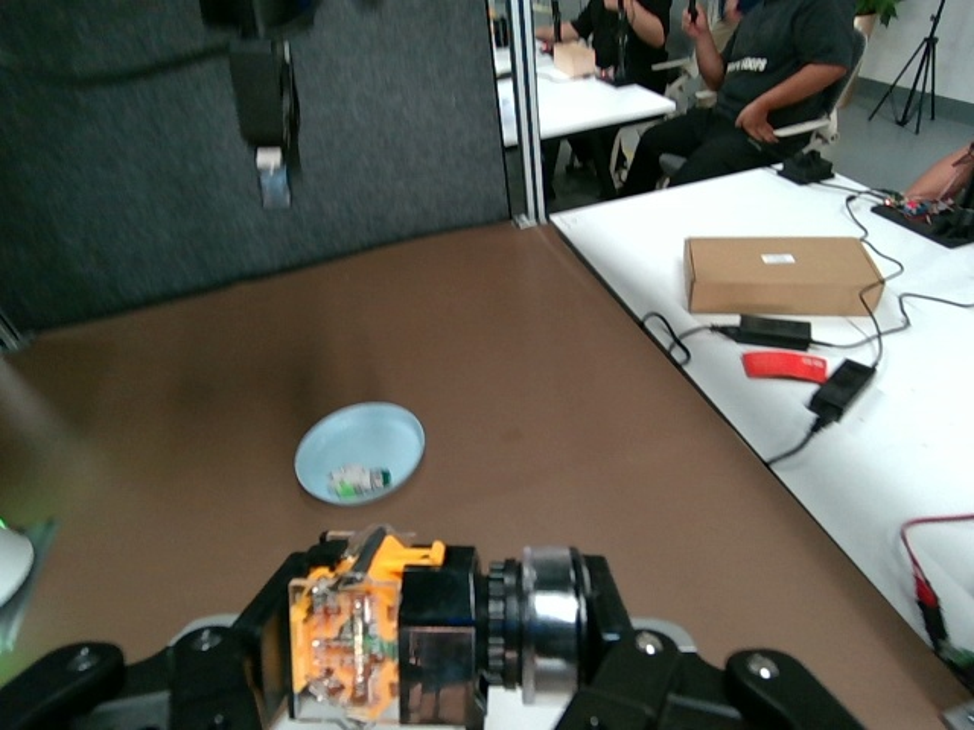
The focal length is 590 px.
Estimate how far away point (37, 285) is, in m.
1.218
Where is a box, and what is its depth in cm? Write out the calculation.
Location: (735, 274)
Edges: (687, 276), (880, 276)
Size in pixels = 880 - 687 = 193 px
Physical size: about 30.3 cm
Distance = focal length * physical size / size in pixels = 590 * 30.3 / 193 = 92.6 cm
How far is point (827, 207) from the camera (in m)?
1.265
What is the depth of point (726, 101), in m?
2.199
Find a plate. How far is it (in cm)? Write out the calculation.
Location: (367, 434)
Edges: (297, 454), (422, 454)
Size in pixels = 422 - 297 = 125 px
Physical size: about 18.0 cm
Distance = focal length * physical size / size in pixels = 590 * 18.0 / 125 = 85.0 cm
